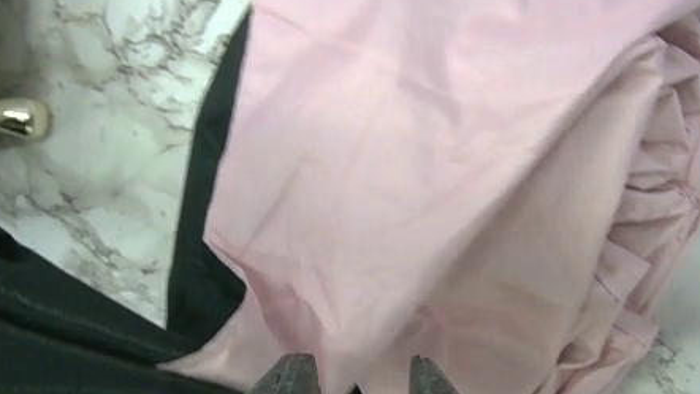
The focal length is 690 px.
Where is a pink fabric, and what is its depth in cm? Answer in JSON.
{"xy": [463, 190], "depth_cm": 15.7}
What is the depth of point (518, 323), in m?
0.181
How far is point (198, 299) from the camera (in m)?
0.178
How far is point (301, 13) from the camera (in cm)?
18.0
